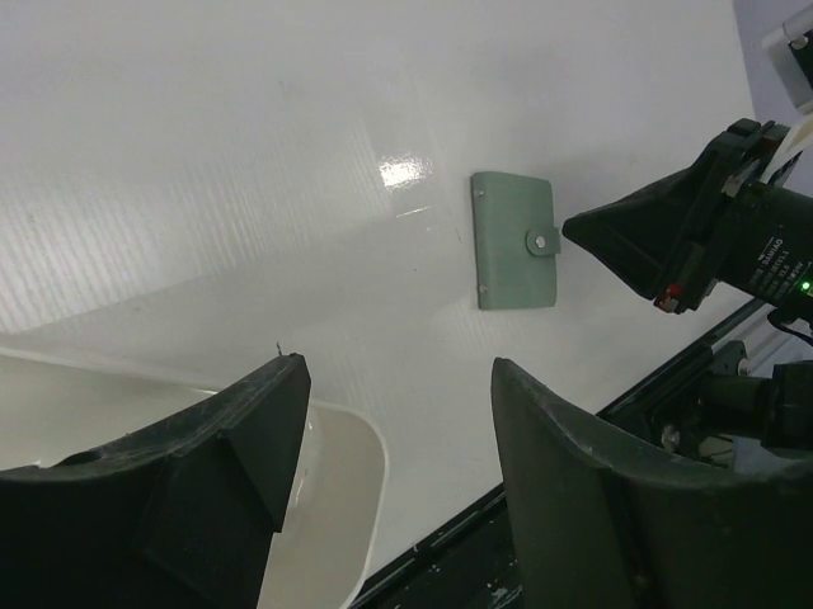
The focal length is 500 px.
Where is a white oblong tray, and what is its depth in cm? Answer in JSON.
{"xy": [363, 503], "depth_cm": 24.5}
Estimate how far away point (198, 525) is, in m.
0.077
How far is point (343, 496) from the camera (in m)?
0.262
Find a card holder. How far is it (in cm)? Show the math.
Position in the image: (513, 241)
Edge pixels: (512, 174), (521, 308)
Size in pixels = sqrt((521 - 512)^2 + (308 - 174)^2) = 134 px
Real size: about 10.5 cm
Depth = focal length * real size / size in pixels = 500 * 10.5 / 134 = 39.2 cm
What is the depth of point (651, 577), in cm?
5.4
